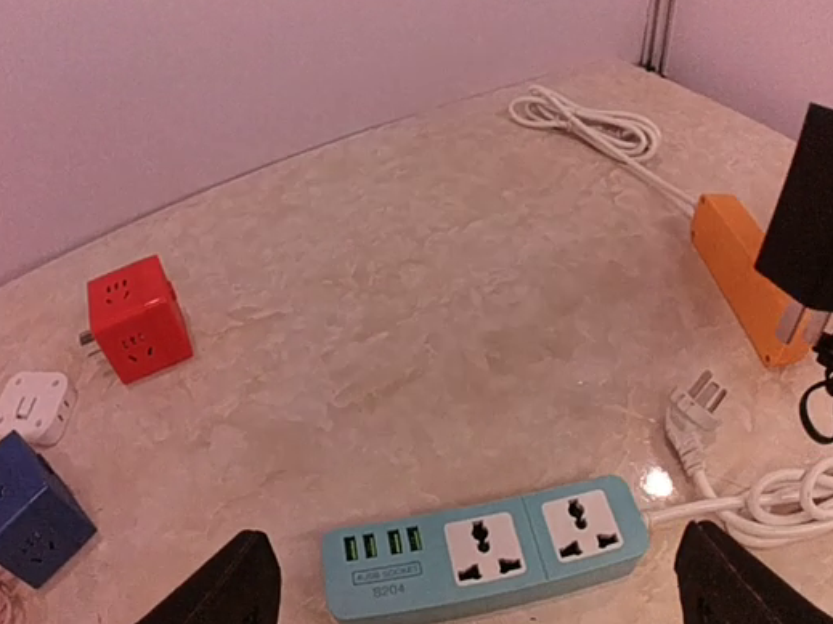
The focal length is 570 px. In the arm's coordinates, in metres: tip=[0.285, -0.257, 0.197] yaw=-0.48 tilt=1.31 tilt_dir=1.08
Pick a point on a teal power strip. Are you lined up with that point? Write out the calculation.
Teal power strip: pixel (491, 551)
Where the gripper would land if lowered vertically: below the image
Error right in the image ~ 0.012 m
Error up in the image ~ 0.064 m
Image right, in the arm's axes = (cos(yaw), sin(yaw)) = (cos(-0.48), sin(-0.48)) = (0.887, -0.462)
Image up, in the arm's axes = (-sin(yaw), cos(yaw)) = (0.462, 0.887)
Move = error right * image right + error up * image up = 0.012 * (0.887, -0.462) + 0.064 * (0.462, 0.887) = (0.040, 0.051) m
New position = tip + move = (0.285, -0.257) + (0.040, 0.051) = (0.325, -0.206) m
Length of the move = sqrt(0.040**2 + 0.051**2) = 0.065 m
Lined up (within 0.02 m)? 0.065 >= 0.02, so no
